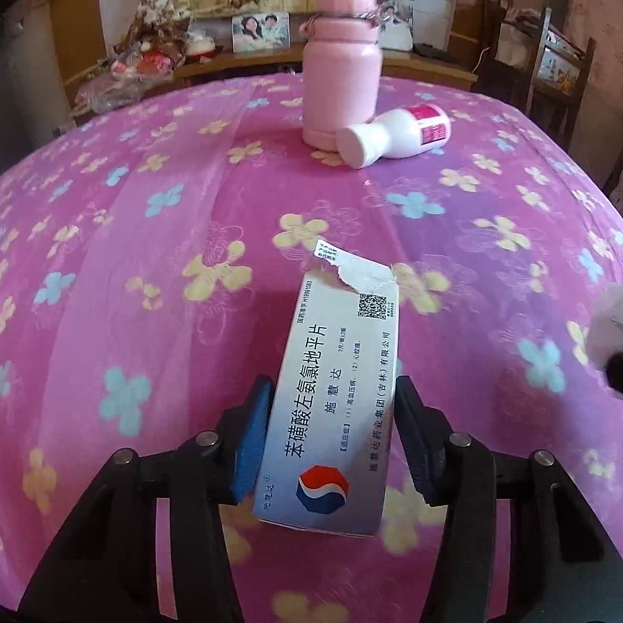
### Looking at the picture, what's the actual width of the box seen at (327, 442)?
Probably around 4.4 centimetres.

